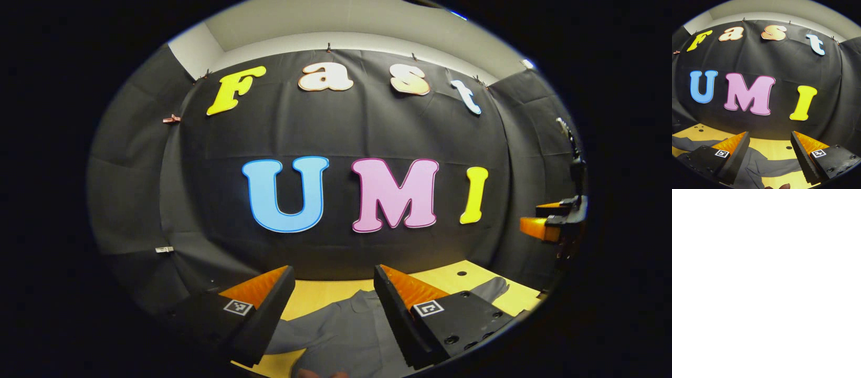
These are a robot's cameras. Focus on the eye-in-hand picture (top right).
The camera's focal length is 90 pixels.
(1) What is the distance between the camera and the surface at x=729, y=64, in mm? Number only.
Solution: 550
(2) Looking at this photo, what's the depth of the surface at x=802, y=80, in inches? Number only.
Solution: 22.3
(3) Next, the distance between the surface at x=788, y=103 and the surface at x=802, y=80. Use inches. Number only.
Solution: 8.7
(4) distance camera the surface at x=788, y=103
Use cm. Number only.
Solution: 58.6
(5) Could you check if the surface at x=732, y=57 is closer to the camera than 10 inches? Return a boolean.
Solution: False
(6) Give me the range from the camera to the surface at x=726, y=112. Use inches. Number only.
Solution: 23.6
